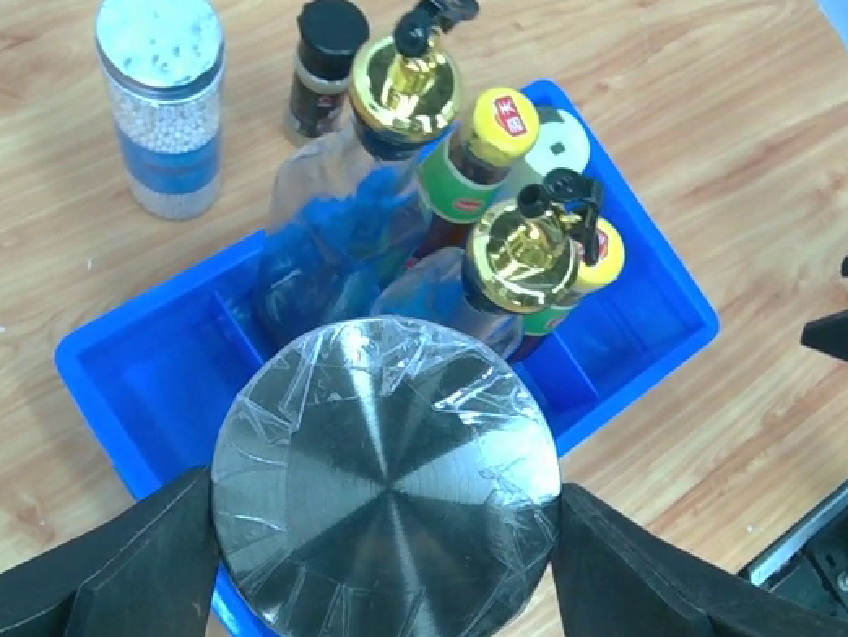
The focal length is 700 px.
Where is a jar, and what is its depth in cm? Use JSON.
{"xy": [161, 47], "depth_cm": 31.8}
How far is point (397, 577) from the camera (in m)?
0.13
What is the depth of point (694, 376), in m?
0.53
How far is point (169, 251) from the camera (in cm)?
45.4
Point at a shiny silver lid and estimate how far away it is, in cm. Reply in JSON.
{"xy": [387, 475], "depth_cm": 13.4}
